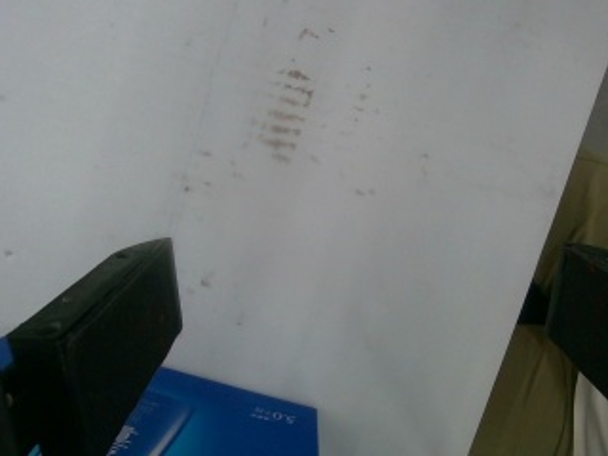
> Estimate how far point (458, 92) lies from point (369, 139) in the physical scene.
The direct distance between point (369, 139) and point (458, 92) works out to 0.082 metres.
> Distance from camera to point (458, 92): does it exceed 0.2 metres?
yes
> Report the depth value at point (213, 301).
Relative to the camera, point (213, 301) sits at a depth of 0.330 metres.
